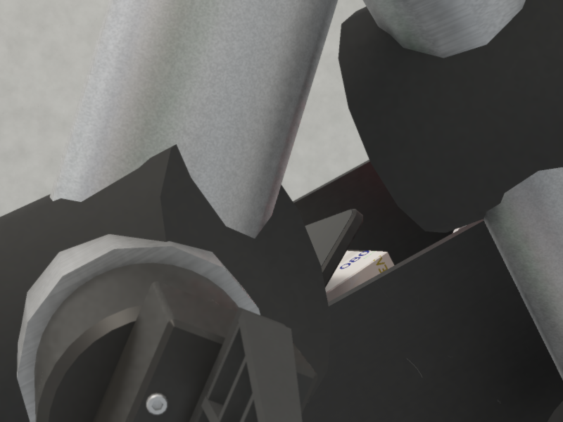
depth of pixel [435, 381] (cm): 63
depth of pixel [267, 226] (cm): 45
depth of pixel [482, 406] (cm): 63
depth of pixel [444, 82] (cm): 47
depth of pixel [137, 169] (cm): 41
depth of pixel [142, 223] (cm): 40
